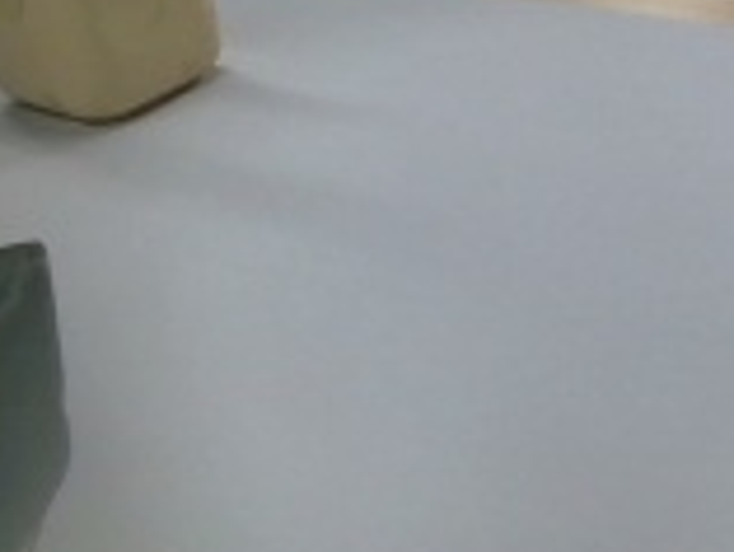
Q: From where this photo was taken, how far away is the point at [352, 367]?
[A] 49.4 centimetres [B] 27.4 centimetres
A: B
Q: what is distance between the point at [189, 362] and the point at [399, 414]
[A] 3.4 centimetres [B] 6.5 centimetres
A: B
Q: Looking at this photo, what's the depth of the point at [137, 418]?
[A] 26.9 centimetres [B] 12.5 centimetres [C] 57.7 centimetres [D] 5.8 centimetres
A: A
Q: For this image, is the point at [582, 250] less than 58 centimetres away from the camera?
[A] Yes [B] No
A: A
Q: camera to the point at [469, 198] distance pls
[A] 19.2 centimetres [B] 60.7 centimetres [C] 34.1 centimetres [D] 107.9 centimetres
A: C
